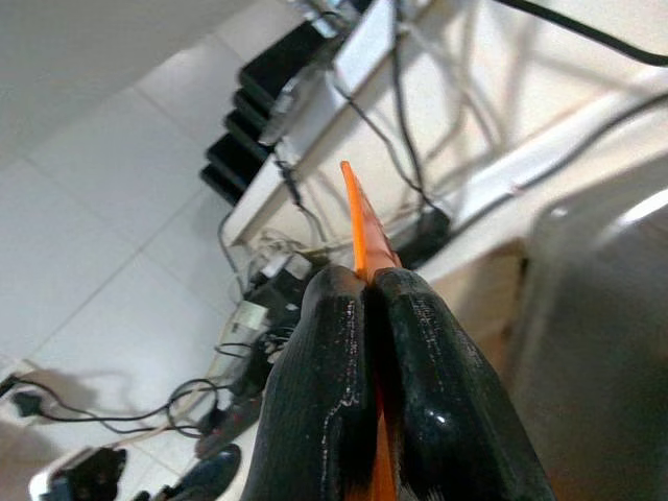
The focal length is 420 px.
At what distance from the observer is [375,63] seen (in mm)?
415

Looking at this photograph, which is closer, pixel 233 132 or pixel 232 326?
pixel 233 132

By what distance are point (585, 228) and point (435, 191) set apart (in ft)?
0.741

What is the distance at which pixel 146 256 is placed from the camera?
0.856m

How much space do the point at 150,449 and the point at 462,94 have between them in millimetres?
779

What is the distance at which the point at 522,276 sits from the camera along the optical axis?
0.333 meters

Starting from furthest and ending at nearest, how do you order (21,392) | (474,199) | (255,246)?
1. (255,246)
2. (21,392)
3. (474,199)

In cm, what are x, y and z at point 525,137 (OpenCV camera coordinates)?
(19.3, -10.9, 42.2)

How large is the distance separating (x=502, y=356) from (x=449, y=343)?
10.06 inches

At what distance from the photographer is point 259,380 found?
629 millimetres

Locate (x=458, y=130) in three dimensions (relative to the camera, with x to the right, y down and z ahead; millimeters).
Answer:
(135, -124, 453)

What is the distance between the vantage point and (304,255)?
75.7cm

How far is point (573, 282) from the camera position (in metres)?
0.307

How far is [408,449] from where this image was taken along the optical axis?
60mm

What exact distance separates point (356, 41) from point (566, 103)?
203mm

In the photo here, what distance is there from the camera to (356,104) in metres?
0.490

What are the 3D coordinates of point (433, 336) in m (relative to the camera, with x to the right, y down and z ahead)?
(0.016, 0.014, 0.066)

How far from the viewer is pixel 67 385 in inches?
29.13

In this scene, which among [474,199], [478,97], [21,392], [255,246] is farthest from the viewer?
[255,246]

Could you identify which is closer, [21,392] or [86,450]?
[86,450]

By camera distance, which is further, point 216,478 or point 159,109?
point 159,109

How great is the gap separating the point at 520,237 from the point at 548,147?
104mm

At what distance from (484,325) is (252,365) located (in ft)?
1.343
